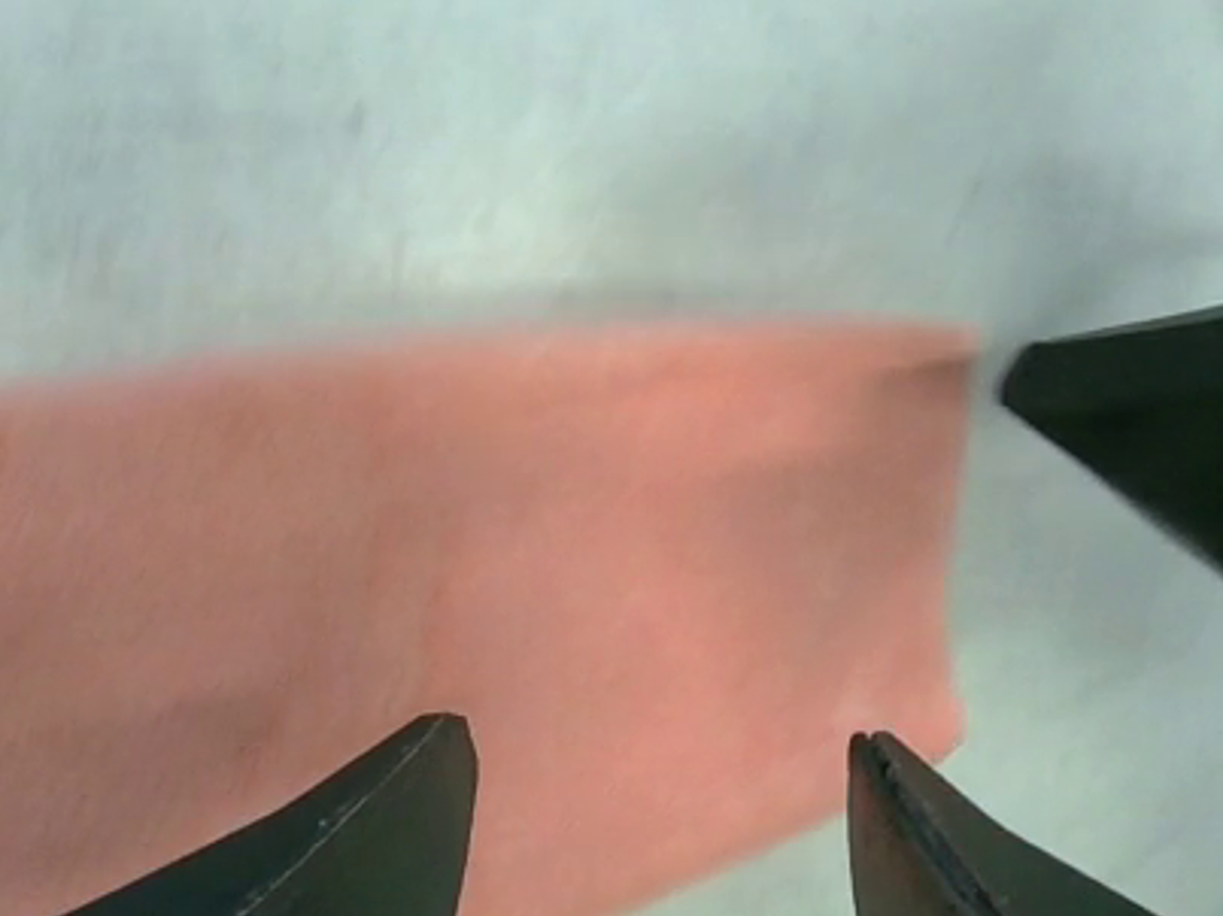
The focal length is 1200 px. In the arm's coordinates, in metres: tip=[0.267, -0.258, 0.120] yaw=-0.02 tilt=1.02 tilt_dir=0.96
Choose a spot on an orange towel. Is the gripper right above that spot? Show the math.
Orange towel: pixel (56, 629)
Going straight down, the gripper lands at: (316, 661)
Error right in the picture ≈ -0.044 m
Error up in the picture ≈ 0.009 m
Picture right, in the arm's axes = (cos(yaw), sin(yaw)) = (cos(-0.02), sin(-0.02)) = (1.000, -0.020)
Picture up, in the arm's axes = (-sin(yaw), cos(yaw)) = (0.020, 1.000)
Move = error right * picture right + error up * picture up = -0.044 * (1.000, -0.020) + 0.009 * (0.020, 1.000) = (-0.044, 0.010) m
Target = tip + move = (0.267, -0.258) + (-0.044, 0.010) = (0.223, -0.248) m
Length of the move = sqrt((-0.044)^2 + 0.010^2) = 0.045 m
Lined up (within 0.02 m)? 0.045 >= 0.02, so no
